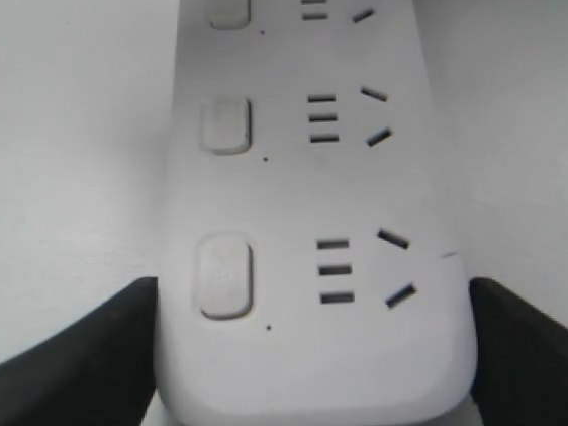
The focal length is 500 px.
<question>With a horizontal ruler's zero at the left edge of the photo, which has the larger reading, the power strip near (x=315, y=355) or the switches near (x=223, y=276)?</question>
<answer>the power strip</answer>
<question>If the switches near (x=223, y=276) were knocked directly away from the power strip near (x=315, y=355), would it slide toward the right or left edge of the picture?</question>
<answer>left</answer>
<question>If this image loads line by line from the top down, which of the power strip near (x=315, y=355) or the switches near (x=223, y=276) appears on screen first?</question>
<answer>the switches</answer>
